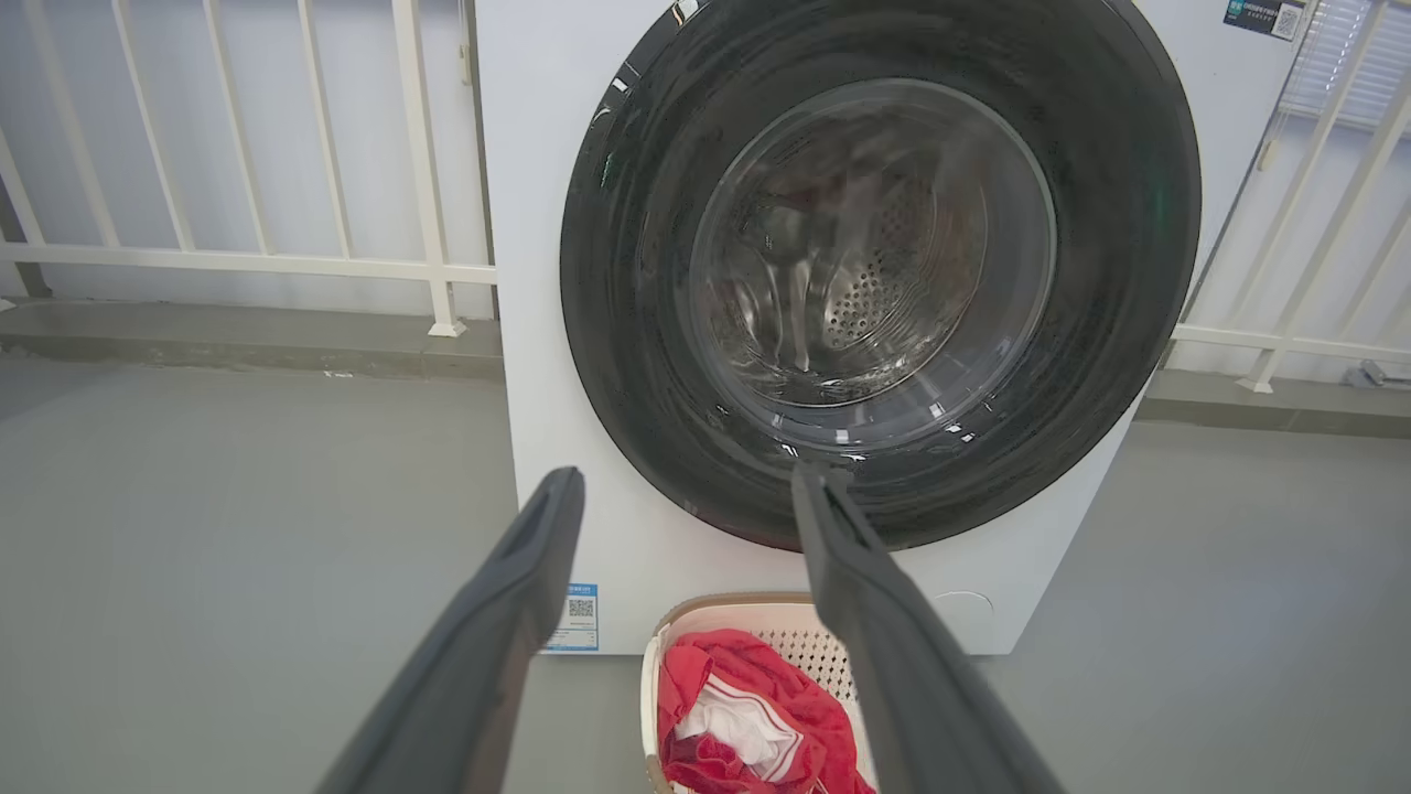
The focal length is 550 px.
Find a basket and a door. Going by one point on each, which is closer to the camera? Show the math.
Basket: at (668, 632), depth ≈ 50.4 cm
Door: at (628, 365), depth ≈ 41.4 cm
Compare the depths: 41.4 < 50.4
Closer: door
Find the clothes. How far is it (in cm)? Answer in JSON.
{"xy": [761, 729], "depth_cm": 43.5}
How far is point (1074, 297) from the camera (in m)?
0.41
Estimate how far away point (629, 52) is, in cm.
32.6
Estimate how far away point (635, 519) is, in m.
0.51
